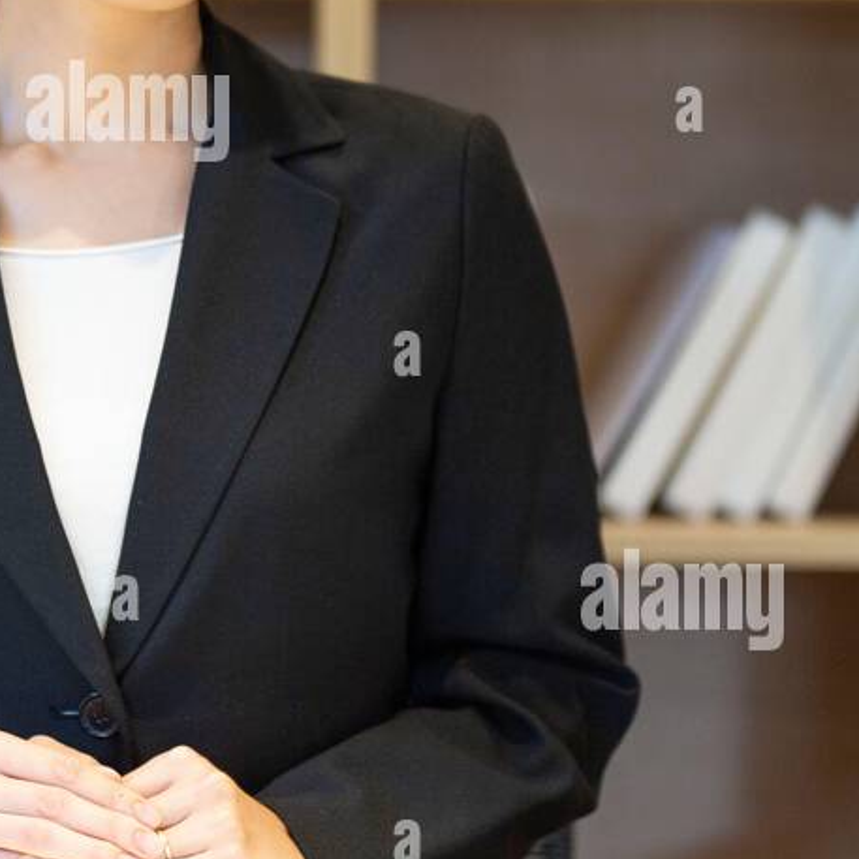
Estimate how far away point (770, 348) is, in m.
2.65
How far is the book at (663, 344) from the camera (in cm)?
270.3
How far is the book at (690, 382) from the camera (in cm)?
264.6
